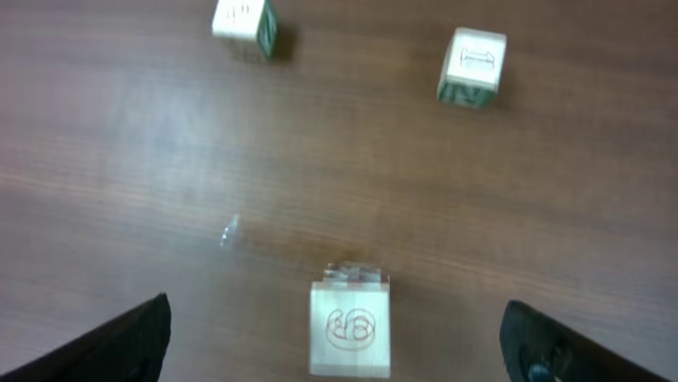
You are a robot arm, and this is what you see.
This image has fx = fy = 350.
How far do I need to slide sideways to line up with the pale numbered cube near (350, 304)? 0.2 inches to the right.
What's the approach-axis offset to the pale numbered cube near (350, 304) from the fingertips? 1.0 inches.
